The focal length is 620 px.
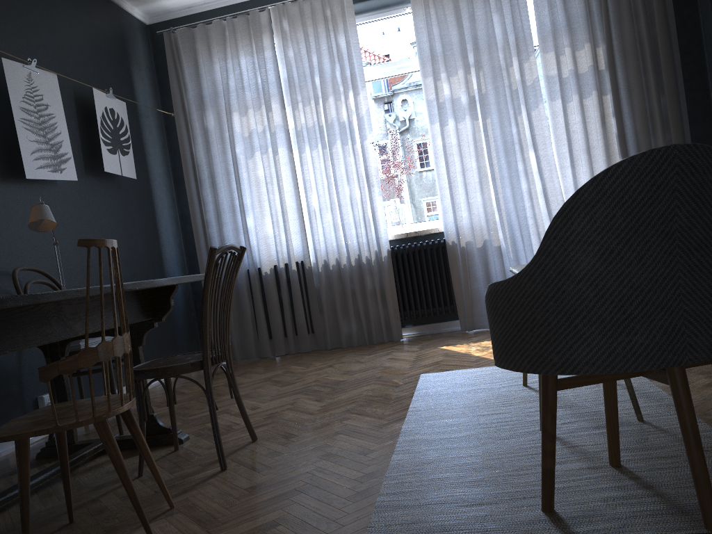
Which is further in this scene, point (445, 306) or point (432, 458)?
point (445, 306)

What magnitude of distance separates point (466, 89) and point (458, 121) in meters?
0.25

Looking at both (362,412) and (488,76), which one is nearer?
(362,412)

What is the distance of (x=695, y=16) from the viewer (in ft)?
14.8

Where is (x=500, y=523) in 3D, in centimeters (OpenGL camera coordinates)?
(34, -59, -147)

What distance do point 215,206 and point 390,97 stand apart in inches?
67.5

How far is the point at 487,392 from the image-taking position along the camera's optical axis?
9.07 feet

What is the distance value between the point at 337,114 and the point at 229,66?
1010mm

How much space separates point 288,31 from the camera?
16.1 ft

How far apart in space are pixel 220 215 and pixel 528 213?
8.07 ft

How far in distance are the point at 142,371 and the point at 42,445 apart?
49.0 inches

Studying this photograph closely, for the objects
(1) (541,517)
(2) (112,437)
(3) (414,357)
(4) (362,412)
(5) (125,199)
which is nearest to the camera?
(1) (541,517)

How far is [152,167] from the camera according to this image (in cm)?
501

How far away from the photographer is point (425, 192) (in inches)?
203

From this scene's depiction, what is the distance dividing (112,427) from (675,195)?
117 inches

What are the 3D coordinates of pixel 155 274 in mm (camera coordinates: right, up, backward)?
(-1559, 14, -4792)

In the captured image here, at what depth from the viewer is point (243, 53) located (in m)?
5.00

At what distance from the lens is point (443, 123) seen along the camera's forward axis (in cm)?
467

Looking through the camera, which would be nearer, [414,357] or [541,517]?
[541,517]

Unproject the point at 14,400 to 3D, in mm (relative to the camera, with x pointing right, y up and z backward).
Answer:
(-1763, -637, -3187)

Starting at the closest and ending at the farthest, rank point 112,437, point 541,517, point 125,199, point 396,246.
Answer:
1. point 541,517
2. point 112,437
3. point 125,199
4. point 396,246

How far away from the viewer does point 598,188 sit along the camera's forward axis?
1.26m

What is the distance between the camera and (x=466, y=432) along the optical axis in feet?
7.29
